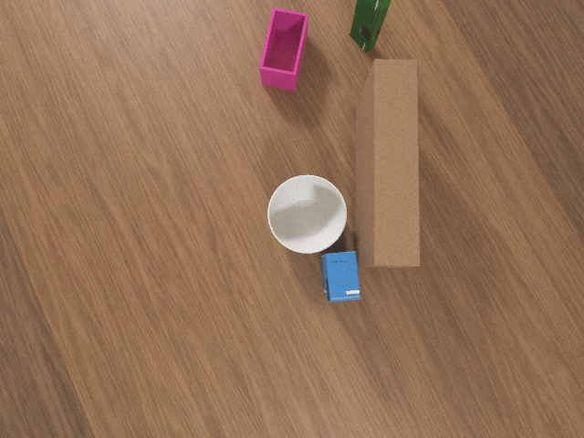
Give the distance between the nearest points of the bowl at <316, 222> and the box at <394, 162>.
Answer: roughly 1.6 centimetres
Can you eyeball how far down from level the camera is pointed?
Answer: roughly 83 deg
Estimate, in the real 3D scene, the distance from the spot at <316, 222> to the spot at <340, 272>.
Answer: roughly 10.0 centimetres
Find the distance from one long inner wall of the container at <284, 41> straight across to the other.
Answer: roughly 3.7 centimetres
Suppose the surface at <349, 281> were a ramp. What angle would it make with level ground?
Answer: roughly 0 deg
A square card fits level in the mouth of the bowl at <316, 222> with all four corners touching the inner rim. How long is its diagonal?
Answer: roughly 8.7 centimetres
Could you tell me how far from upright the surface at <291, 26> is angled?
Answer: roughly 0 deg
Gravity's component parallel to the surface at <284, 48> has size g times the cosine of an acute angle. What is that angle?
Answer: roughly 90 deg
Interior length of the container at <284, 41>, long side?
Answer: roughly 7.3 centimetres
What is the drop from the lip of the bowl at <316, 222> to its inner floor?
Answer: roughly 4.2 centimetres
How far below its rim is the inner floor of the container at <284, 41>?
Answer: roughly 4.1 centimetres
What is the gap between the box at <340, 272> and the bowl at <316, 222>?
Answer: roughly 0.5 centimetres
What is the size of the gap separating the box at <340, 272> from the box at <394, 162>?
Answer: roughly 0.9 centimetres
